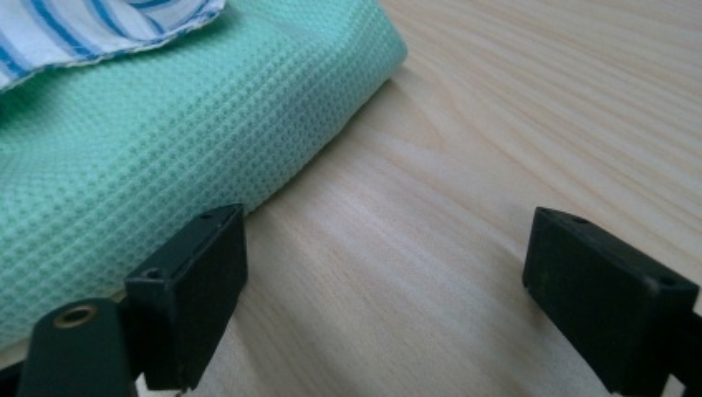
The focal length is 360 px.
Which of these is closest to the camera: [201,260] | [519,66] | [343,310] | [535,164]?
[201,260]

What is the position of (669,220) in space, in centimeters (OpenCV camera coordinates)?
(10.0, 0.7, 11.2)

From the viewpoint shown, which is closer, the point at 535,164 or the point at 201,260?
the point at 201,260

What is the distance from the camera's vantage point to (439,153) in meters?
0.125

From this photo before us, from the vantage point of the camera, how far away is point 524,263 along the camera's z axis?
10.5 centimetres

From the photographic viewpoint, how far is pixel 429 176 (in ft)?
0.394

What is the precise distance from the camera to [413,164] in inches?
4.81

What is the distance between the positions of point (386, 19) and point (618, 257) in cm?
8.8

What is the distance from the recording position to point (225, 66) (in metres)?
0.099

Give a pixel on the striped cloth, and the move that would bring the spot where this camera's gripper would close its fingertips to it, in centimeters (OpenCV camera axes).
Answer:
(90, 25), offset (-8.1, -5.5, -1.3)

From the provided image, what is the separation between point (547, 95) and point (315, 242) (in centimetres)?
10.5

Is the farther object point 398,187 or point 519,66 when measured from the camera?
point 519,66

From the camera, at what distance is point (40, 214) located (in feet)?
0.226

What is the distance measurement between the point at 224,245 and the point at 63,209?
0.032 metres

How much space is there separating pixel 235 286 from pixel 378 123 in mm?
78

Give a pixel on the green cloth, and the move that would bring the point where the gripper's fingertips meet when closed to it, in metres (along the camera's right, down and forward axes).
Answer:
(168, 139), offset (-0.049, -0.019, -0.034)

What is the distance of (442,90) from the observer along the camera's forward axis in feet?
0.455

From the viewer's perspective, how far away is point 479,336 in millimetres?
96

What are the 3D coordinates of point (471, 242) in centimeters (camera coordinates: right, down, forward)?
(3.6, 1.3, 10.9)
